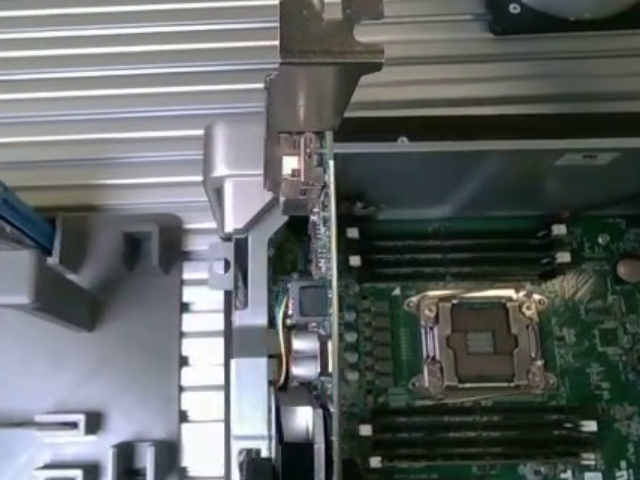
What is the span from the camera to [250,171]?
288mm

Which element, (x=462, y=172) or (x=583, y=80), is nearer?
(x=462, y=172)

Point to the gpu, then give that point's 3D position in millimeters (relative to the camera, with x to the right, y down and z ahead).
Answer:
[310,326], at (-2, 20, 136)

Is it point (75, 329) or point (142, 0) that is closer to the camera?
point (75, 329)

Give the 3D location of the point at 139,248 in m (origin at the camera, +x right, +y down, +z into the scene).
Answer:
(-0.132, 0.007, 0.422)

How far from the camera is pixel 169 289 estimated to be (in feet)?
1.417

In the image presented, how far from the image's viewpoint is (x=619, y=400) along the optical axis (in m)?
0.423

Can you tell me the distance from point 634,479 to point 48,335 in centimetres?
41.9

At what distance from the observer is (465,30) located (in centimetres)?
52.1

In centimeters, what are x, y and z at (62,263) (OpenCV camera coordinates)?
(-18.2, 1.7, 39.9)

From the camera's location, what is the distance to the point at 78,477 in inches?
14.52

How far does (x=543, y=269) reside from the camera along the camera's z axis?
0.440 metres

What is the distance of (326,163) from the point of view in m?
0.139

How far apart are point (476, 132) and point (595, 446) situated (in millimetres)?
247

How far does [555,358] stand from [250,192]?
0.870ft

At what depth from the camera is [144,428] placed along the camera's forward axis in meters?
0.403

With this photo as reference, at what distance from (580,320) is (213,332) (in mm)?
264

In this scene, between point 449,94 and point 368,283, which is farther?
point 449,94
